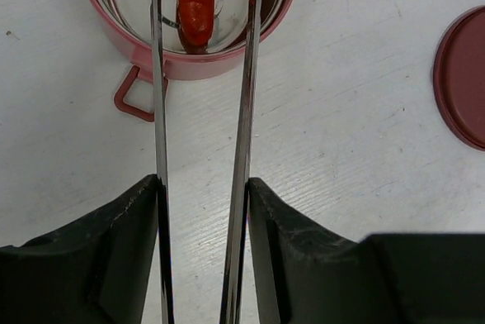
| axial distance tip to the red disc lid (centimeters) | 17.2 |
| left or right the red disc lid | right |
